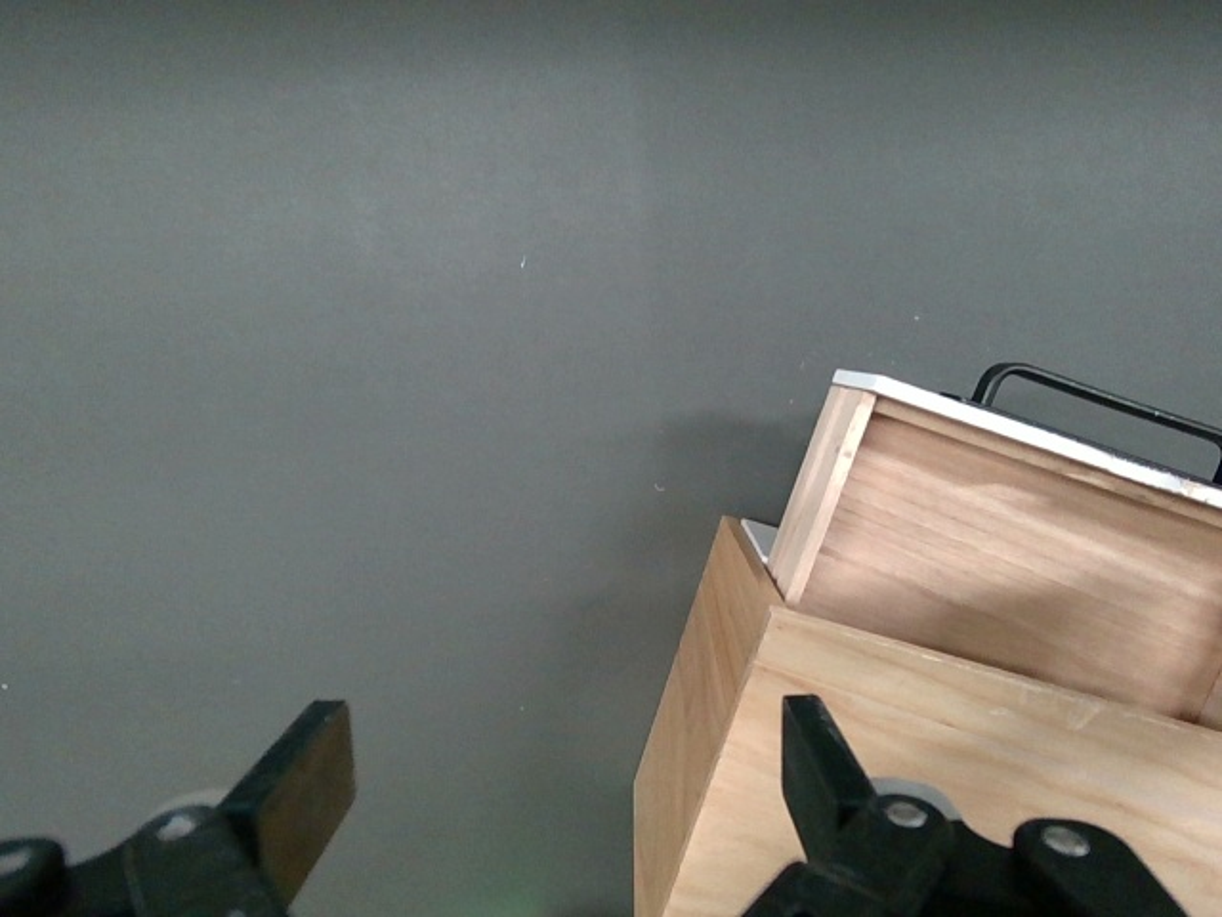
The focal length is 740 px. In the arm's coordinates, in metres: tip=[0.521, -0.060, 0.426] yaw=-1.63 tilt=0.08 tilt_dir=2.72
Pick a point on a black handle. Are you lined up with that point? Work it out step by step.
Black handle: at (990, 383)
Where the gripper would land: (619, 457)
Gap right in the picture ≈ 0.219 m
Gap up in the picture ≈ 0.063 m
Picture right, in the arm's axes = (cos(yaw), sin(yaw)) = (cos(-1.63), sin(-1.63)) = (-0.059, -0.998)
Picture up, in the arm's axes = (-sin(yaw), cos(yaw)) = (0.998, -0.059)
Move = gap right × picture right + gap up × picture up = 0.219 × (-0.059, -0.998) + 0.063 × (0.998, -0.059) = (0.050, -0.222) m
New position = tip + move = (0.521, -0.060) + (0.050, -0.222) = (0.571, -0.282) m
Distance to move = √(0.050² + (-0.222)²) = 0.228 m
Lined up (within 0.02 m)? 0.228 ≥ 0.02, so no
